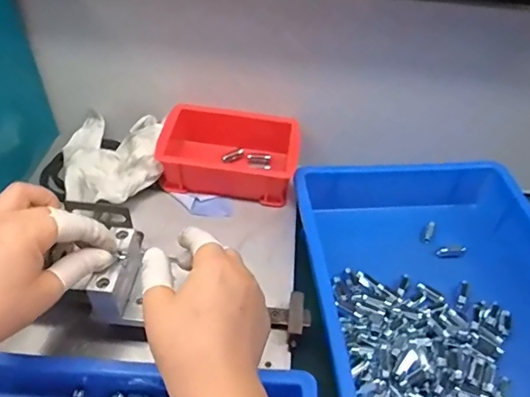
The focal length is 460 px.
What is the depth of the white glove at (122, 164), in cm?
51.8
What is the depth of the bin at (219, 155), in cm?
52.3
